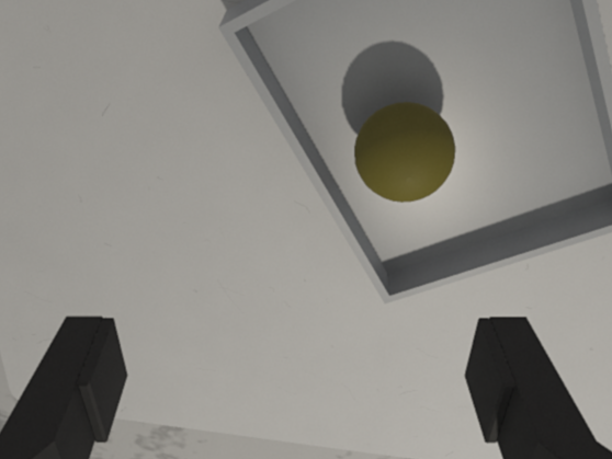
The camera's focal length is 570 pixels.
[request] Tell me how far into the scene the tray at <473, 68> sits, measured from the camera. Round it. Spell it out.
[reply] nine inches
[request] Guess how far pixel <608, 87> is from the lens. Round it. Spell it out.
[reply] eight inches
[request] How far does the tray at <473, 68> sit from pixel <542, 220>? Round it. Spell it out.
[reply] three inches
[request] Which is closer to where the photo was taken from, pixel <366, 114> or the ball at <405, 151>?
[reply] the ball at <405, 151>
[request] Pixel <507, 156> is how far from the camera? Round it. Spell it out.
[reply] ten inches
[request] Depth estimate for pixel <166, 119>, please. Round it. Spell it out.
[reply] ten inches
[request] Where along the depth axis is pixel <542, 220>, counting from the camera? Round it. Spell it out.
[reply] eleven inches
